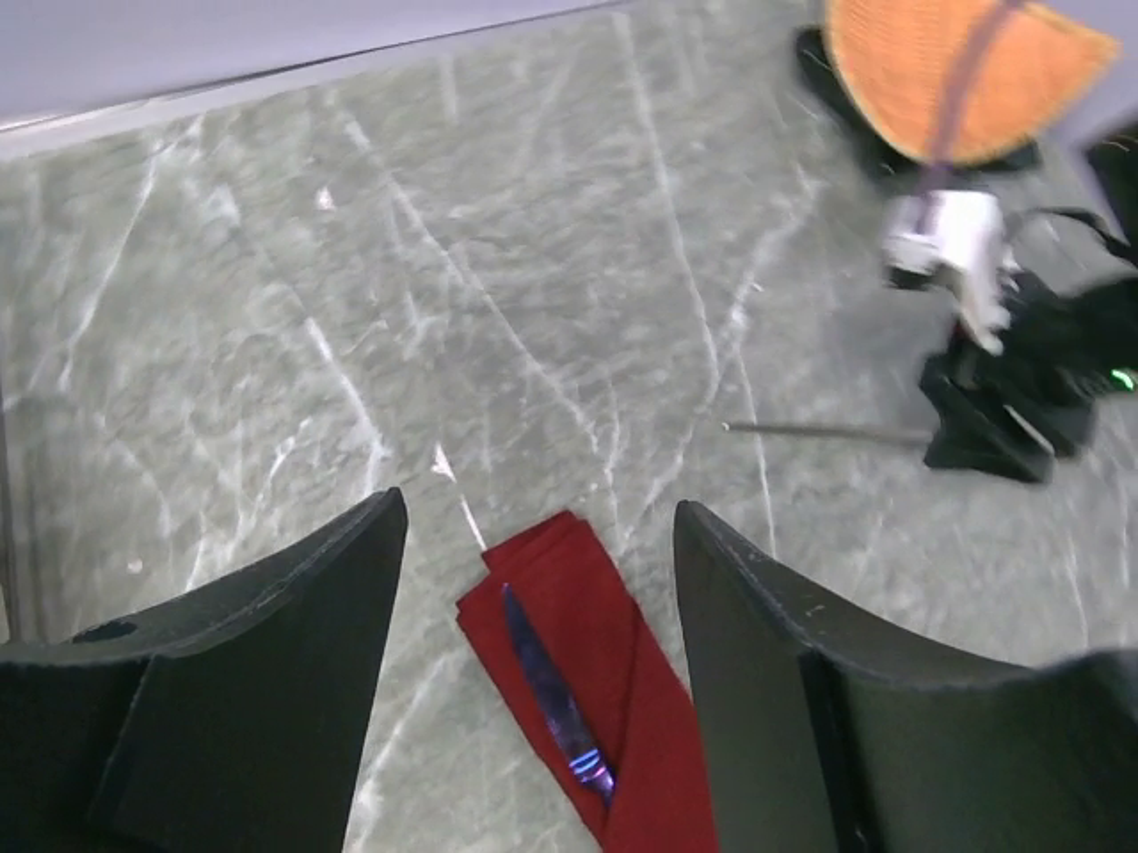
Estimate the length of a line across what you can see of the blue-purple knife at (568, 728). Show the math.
Physical size ≈ 12.1 cm
Opposite edges: (505, 605), (608, 804)
Size in the image = sqrt((608 - 505)^2 + (804 - 605)^2) = 224 px
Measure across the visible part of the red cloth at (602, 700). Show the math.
Physical size ≈ 9.0 cm
Opposite edges: (530, 744), (667, 662)
Size in the image = sqrt((667 - 530)^2 + (744 - 662)^2) = 160 px
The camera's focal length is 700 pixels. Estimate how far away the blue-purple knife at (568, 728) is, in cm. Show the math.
Depth = focal length * physical size / size in the image = 700 * 12.1 / 224 = 37.8 cm
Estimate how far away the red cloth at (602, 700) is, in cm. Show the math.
Depth = focal length * physical size / size in the image = 700 * 9.0 / 160 = 39.4 cm
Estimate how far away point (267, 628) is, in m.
0.082
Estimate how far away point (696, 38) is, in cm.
56.3
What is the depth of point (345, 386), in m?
0.430
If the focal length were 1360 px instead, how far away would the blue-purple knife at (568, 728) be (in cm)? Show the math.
Depth = focal length * physical size / size in the image = 1360 * 12.1 / 224 = 73.5 cm
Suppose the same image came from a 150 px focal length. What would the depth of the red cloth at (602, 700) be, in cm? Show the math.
Depth = focal length * physical size / size in the image = 150 * 9.0 / 160 = 8.4 cm
